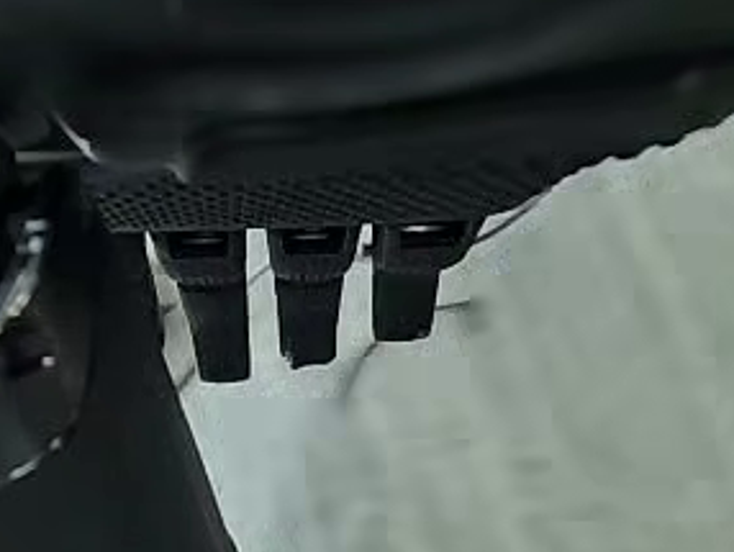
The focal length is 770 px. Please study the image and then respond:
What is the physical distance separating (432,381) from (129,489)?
2.132ft

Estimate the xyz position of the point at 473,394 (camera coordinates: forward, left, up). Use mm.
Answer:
(692, -91, -104)

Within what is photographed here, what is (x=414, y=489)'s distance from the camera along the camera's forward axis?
66.7 centimetres

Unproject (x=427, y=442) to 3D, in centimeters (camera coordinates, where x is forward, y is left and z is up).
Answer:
(68.3, -5.3, -14.6)

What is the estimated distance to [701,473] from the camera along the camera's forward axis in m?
0.63

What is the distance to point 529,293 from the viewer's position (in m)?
0.72

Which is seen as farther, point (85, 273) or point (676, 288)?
point (676, 288)

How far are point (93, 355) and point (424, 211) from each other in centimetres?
3.6

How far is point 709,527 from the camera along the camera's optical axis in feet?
2.00

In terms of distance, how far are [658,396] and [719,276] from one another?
0.357 ft

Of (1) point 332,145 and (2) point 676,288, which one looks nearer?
(1) point 332,145

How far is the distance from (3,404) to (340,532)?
25.38 inches

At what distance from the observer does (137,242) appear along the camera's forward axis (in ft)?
0.23

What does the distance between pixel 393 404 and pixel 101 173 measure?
65.7 centimetres

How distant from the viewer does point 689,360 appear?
0.67 metres

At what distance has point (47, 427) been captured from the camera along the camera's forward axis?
59 mm

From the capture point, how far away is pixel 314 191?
73 mm

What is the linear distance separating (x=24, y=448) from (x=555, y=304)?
0.68 meters

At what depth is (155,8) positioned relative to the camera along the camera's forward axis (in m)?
0.05

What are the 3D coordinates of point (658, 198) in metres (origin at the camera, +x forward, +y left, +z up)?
(0.728, -0.236, 0.057)
